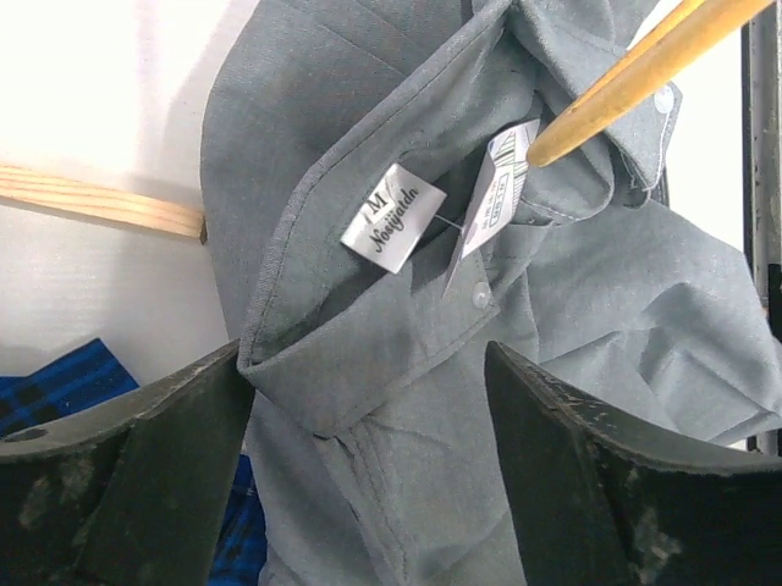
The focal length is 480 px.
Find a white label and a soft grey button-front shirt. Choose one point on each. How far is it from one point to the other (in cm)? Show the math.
White label: at (386, 228), depth ≈ 16.1 cm
Soft grey button-front shirt: at (370, 438), depth ≈ 16.4 cm
Difference across the image ≈ 7.2 cm
Depth difference = 16.4 - 16.1 = 0.3 cm
Total distance = sqrt(difference across the image^2 + depth difference^2) = sqrt(7.2^2 + 0.3^2) = 7.2 cm
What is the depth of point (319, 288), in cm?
15.4
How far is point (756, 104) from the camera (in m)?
0.339
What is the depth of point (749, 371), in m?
0.240
